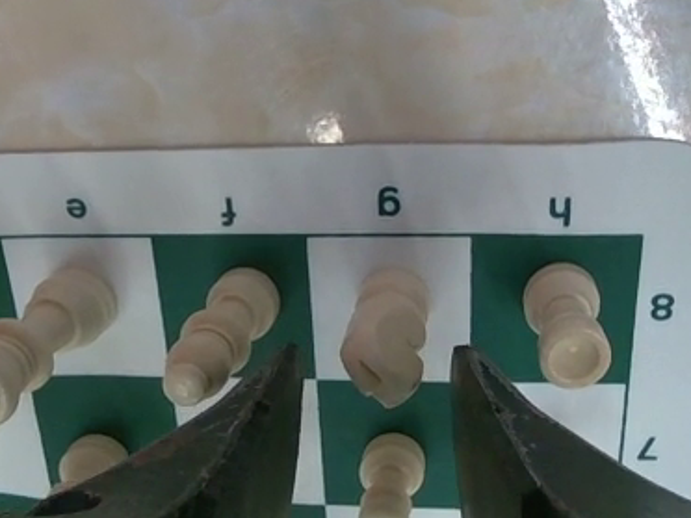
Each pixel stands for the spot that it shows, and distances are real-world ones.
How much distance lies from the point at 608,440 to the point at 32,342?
13.1 centimetres

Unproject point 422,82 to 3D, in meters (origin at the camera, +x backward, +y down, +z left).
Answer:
(-0.152, -0.037, -0.016)

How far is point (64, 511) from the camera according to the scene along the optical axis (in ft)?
0.232

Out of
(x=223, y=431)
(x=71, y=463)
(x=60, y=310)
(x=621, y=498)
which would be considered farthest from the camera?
(x=71, y=463)

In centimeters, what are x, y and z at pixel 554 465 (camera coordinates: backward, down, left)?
(-8.6, 2.5, -2.5)

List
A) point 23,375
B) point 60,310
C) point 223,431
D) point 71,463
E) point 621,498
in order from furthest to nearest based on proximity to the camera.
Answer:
point 71,463 > point 60,310 > point 23,375 > point 223,431 > point 621,498

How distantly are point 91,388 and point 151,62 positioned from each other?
8.4cm

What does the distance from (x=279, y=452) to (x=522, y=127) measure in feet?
0.276

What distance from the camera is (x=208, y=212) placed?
16.9 centimetres

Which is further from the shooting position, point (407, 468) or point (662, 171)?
point (407, 468)

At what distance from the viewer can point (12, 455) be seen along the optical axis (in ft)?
0.655

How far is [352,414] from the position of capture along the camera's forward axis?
0.180 meters

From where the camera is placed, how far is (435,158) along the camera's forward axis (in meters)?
0.157

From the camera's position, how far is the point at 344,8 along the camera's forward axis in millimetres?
150

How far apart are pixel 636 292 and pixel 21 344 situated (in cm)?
13.0

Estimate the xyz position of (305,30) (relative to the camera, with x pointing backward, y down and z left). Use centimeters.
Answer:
(-15.3, -4.8, 0.8)

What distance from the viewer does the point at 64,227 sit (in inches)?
6.91

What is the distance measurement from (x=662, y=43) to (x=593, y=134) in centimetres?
2.2

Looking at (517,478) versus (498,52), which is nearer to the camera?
(517,478)

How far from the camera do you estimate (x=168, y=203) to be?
170 millimetres

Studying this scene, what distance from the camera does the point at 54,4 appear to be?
159 mm

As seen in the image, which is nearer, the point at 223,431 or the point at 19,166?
the point at 223,431

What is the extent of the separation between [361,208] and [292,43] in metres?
0.038
